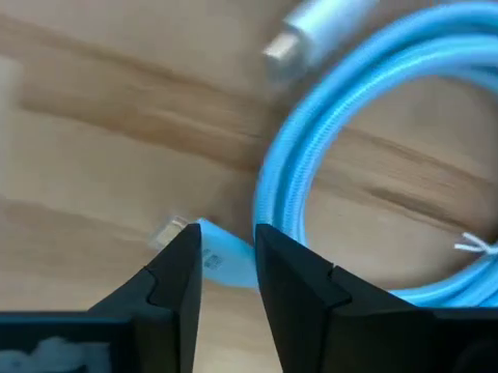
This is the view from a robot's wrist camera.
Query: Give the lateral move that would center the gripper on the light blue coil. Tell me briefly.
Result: Something like 7.4cm right.
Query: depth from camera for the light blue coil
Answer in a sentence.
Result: It's roughly 10.7cm from the lens.
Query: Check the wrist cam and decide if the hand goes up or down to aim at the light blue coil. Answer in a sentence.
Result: Move the hand up.
